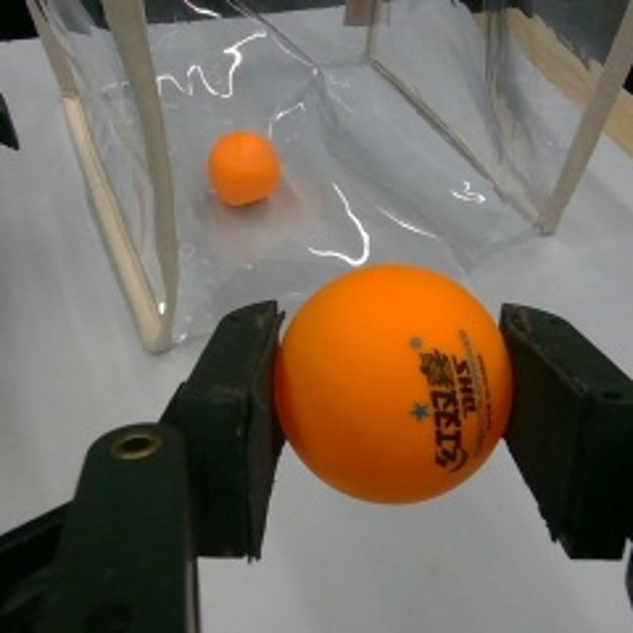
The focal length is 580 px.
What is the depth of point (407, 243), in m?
0.322
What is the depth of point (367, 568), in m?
0.218
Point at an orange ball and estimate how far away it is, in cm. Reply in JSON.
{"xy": [243, 164], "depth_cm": 29.8}
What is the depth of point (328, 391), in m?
0.072
